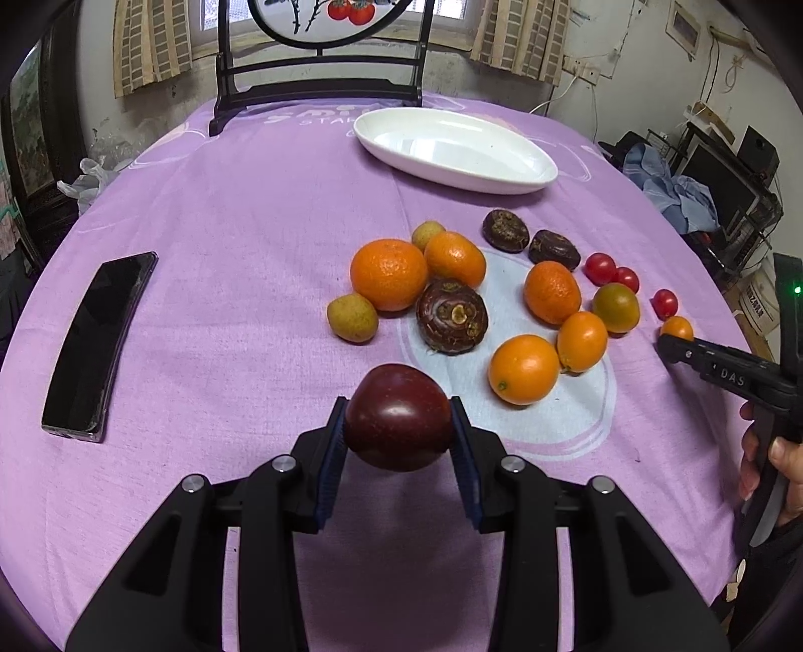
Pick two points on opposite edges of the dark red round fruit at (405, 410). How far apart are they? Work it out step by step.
True span ≈ 3.8 cm
Edge pixels: (377, 467), (424, 373)
Span in pixels = √((424 - 377)² + (467 - 373)²) = 105 px
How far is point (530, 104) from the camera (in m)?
0.914
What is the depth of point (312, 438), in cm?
9.2
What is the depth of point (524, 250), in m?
0.247
